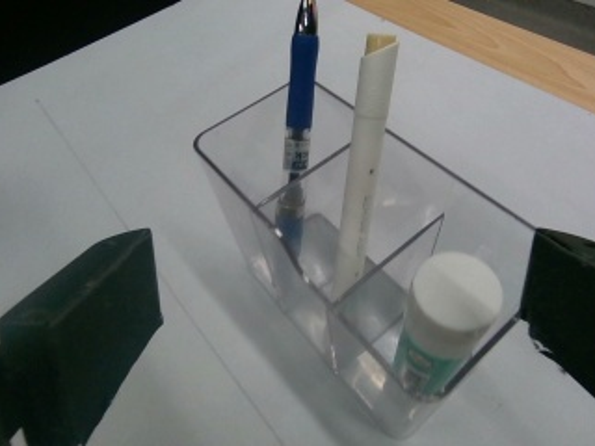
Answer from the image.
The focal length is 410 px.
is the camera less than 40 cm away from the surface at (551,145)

yes

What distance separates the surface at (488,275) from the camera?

11.9 cm

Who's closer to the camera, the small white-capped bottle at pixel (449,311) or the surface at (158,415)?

the small white-capped bottle at pixel (449,311)

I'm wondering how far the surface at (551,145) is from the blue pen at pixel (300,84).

21.4 cm

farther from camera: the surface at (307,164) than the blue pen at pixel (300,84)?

yes

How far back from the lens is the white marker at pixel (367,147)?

15.2 cm

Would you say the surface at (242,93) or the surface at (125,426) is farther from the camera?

the surface at (242,93)

